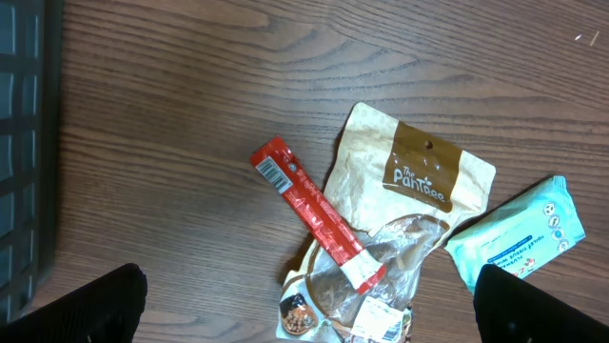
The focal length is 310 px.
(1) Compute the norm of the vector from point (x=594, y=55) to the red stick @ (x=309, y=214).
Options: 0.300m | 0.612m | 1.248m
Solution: 0.300m
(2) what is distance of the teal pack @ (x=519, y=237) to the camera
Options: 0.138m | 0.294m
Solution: 0.294m
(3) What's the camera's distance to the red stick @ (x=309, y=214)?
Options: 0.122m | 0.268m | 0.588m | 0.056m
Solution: 0.268m
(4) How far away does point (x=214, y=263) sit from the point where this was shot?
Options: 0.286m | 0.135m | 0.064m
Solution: 0.286m
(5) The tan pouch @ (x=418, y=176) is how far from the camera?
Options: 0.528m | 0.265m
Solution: 0.265m
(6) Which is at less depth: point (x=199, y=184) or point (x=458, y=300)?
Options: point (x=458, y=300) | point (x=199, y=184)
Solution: point (x=199, y=184)
